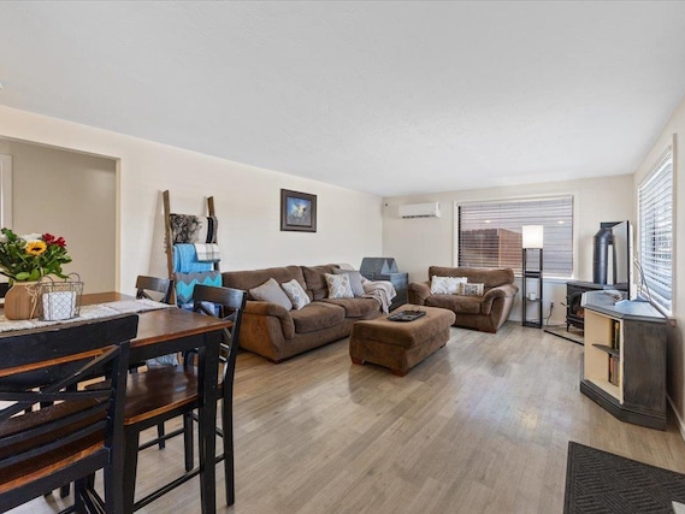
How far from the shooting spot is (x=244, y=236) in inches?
174

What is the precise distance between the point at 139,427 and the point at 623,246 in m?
3.64

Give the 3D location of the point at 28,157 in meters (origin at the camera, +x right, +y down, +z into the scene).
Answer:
(-3.57, -1.14, 3.91)

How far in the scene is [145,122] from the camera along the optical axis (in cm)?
295

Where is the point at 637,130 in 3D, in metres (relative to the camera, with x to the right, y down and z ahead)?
(2.64, -1.13, 2.89)

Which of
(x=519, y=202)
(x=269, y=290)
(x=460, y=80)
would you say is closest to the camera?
(x=460, y=80)

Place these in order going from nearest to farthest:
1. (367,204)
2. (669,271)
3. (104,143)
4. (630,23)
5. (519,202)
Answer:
(630,23)
(669,271)
(104,143)
(519,202)
(367,204)

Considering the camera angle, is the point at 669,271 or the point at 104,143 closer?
the point at 669,271

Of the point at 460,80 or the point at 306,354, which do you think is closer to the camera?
the point at 460,80

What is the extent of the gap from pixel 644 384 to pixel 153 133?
451 cm

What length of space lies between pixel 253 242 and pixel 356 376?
233 centimetres

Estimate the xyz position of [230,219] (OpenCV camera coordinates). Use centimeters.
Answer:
(-140, -47, 424)

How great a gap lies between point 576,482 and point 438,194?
5.14 meters

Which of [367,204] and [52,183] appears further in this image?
[367,204]

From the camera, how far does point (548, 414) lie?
2.38 m

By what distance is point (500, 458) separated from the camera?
1.90m

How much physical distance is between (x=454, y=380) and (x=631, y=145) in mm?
2965

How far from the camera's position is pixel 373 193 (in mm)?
6519

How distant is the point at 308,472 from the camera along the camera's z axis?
5.91ft

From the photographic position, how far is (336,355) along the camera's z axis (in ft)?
12.2

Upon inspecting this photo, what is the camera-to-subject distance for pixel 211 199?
12.9 ft

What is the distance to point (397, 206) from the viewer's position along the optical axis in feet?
22.1

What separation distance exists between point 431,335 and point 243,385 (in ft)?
6.08
